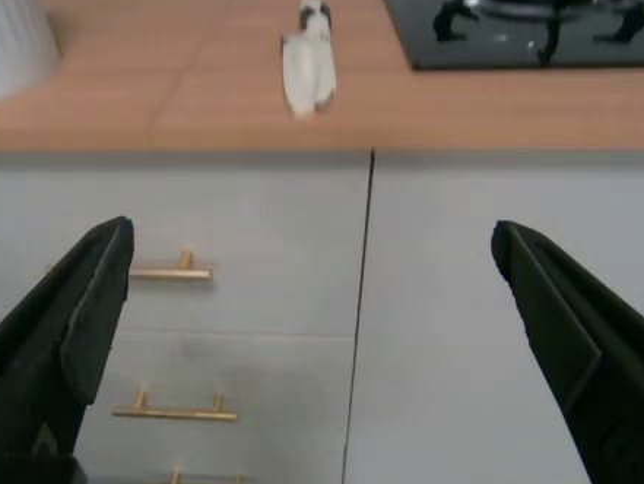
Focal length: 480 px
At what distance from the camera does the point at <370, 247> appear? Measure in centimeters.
43.9 cm
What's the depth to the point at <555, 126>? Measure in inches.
13.5 in
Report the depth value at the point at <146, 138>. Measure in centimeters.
33.5 cm
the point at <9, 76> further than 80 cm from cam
no
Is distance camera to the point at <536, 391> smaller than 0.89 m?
yes
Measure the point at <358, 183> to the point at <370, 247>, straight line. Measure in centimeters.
7.6 cm
